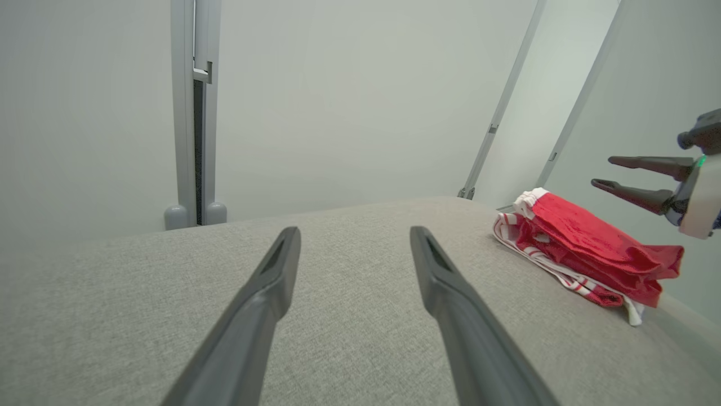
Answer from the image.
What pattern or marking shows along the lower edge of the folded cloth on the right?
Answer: white and red stripes
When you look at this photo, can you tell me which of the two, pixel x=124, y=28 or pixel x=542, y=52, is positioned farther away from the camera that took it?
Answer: Pixel x=542, y=52
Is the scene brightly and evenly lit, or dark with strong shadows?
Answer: brightly and evenly lit
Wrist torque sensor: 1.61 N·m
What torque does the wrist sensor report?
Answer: 1.61 N·m
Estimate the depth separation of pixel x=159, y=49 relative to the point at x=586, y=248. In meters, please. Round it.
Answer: 0.12 metres
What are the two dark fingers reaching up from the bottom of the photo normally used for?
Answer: gripping objects
